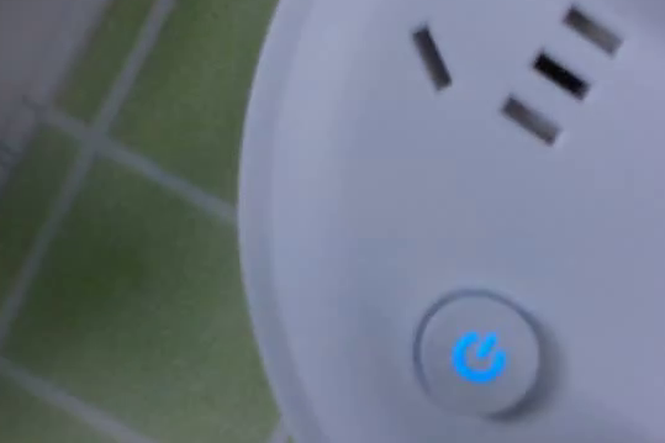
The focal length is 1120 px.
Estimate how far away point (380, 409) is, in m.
0.151
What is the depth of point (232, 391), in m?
0.179
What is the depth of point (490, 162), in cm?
14.6
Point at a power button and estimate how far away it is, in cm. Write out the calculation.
Position in the image: (480, 352)
Edges: (416, 354), (539, 354)
Size in pixels = 539 - 416 = 123 px
Actual size ≈ 1.6 cm
Depth = focal length · actual size / size in pixels = 1120 · 1.6 / 123 = 14.6 cm
